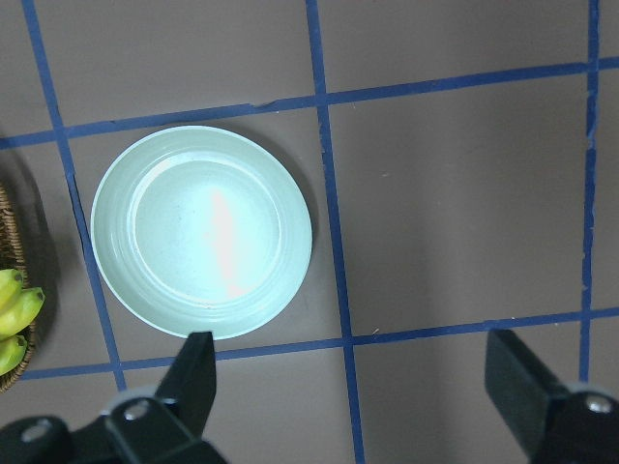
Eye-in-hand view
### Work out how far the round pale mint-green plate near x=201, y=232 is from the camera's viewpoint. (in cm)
42.3

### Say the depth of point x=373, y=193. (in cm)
42.1

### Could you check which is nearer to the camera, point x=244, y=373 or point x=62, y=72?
point x=62, y=72

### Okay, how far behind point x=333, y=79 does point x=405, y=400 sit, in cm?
7.7

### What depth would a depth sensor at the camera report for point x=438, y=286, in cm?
44.4

